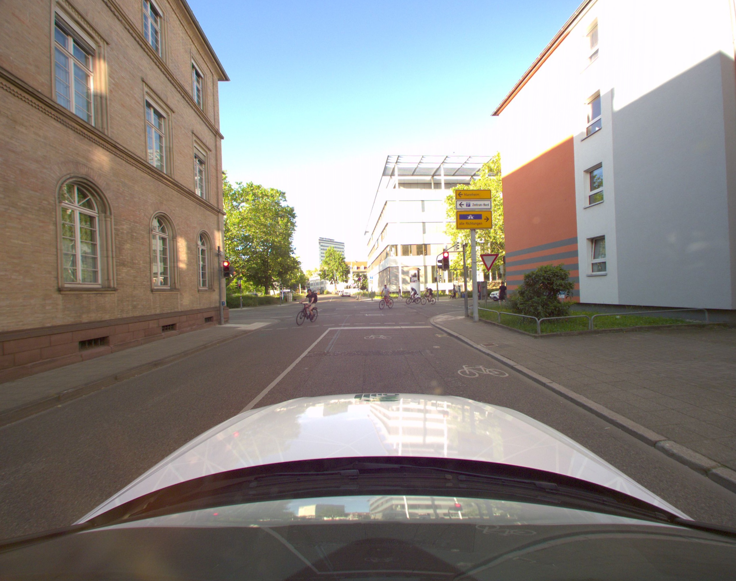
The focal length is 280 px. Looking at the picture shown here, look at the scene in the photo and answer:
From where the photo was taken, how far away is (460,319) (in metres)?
12.4

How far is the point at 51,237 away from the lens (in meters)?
6.21

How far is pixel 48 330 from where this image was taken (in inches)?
239

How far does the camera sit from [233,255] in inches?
1258

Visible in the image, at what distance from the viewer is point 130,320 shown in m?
8.36

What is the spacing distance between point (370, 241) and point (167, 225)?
69730 millimetres

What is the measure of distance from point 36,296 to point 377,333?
27.6 ft

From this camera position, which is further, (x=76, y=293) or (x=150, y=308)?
(x=150, y=308)

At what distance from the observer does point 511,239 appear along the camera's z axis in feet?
54.1

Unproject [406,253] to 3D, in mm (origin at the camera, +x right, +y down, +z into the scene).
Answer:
(6346, -6547, 52156)

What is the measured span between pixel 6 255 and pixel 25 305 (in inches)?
40.9

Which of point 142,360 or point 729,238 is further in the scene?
point 729,238

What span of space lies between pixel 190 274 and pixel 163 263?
3.89 feet

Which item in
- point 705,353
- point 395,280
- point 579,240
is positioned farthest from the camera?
point 395,280

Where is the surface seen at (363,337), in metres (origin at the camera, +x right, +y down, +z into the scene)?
(-0.32, 1.56, 8.95)

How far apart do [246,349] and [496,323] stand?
842 cm

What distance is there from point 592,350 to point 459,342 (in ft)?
10.2

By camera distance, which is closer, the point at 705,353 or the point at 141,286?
the point at 705,353

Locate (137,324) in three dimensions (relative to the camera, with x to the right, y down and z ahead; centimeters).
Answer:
(-736, 111, 861)

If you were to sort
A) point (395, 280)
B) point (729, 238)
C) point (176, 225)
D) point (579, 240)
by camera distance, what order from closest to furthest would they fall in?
1. point (729, 238)
2. point (176, 225)
3. point (579, 240)
4. point (395, 280)

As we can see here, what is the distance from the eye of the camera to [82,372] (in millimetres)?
5795

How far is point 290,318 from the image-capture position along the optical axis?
56.1 ft

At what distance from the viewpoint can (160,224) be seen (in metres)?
10.6
